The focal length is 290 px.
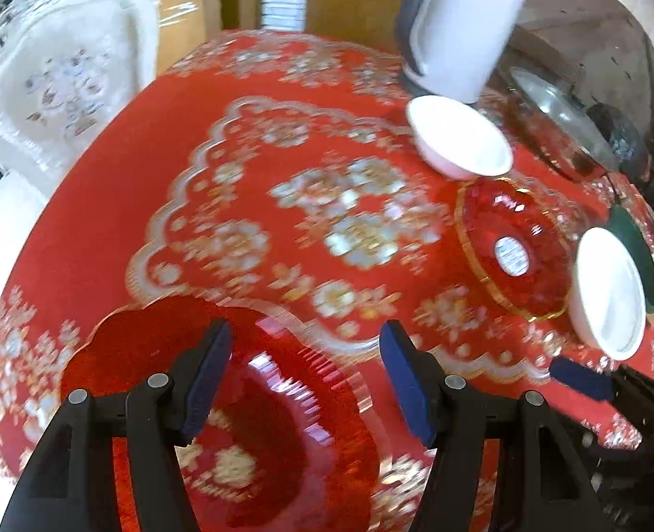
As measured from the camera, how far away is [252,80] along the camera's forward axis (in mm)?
340

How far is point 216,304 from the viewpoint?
156 mm

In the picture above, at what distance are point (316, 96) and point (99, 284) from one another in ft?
1.081

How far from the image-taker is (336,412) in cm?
15.2

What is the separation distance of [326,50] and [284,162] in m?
0.318

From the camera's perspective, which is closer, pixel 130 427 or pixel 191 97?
pixel 130 427

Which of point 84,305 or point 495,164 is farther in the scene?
point 495,164

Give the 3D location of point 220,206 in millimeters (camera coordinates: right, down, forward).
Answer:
(-93, -52, 240)

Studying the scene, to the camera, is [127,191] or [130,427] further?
[127,191]

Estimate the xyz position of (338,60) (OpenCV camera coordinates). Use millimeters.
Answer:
(26, -341, 400)

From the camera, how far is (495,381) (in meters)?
0.204

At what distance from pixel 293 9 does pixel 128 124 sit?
0.782 m

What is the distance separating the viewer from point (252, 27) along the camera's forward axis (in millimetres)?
721

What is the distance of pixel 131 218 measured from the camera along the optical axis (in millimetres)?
222

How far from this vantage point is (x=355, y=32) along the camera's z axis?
680mm

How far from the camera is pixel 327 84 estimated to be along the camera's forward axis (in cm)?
35.4

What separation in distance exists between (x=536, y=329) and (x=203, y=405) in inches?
11.50
